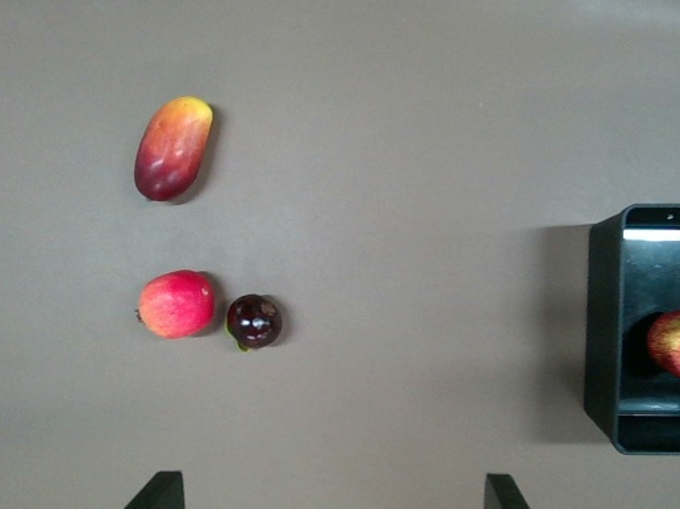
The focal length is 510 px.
In reality, the plum is 5.7 centimeters wide.
Straight-line distance, the round fruit @ (176,304) to the box @ (604,328): 44.7 centimeters.
A string stretched from the mango @ (174,147) to the plum @ (253,322) would measure 20.4 centimeters.
From the viewpoint of this photo, the round fruit is 53.9 centimeters away.
